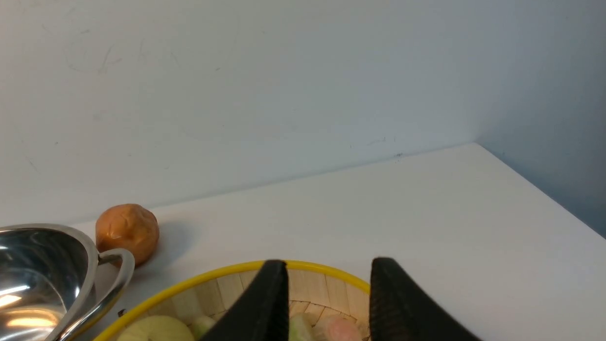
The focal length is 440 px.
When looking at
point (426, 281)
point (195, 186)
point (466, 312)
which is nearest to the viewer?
point (466, 312)

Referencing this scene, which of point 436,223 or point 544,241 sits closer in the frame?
point 544,241

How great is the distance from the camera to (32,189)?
0.576 m

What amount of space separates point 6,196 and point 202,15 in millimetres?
344

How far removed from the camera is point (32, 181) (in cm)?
57.1

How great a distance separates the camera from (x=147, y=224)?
0.472 m

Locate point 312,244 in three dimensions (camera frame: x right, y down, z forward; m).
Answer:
(0.009, 0.078, 0.462)

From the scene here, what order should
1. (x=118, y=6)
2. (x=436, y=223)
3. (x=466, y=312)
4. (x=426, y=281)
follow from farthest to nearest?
(x=118, y=6)
(x=436, y=223)
(x=426, y=281)
(x=466, y=312)

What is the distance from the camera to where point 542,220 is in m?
0.432

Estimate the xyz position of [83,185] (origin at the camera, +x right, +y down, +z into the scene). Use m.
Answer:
(-0.281, 0.019, 0.580)

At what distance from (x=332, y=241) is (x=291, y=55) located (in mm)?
230

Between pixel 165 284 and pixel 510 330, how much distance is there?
315mm

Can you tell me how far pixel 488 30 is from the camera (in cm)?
54.7

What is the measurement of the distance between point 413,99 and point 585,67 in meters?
0.232

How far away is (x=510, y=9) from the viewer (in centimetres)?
53.8

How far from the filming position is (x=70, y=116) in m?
0.542

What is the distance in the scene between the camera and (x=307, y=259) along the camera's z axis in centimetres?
44.1

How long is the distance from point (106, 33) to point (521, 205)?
1.596 feet

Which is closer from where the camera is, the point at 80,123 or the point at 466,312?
the point at 466,312

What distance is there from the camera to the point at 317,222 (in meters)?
0.497

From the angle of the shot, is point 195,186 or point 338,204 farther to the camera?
point 195,186

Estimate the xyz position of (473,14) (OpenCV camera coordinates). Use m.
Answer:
(0.206, -0.189, 0.537)

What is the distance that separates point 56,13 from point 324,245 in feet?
1.253
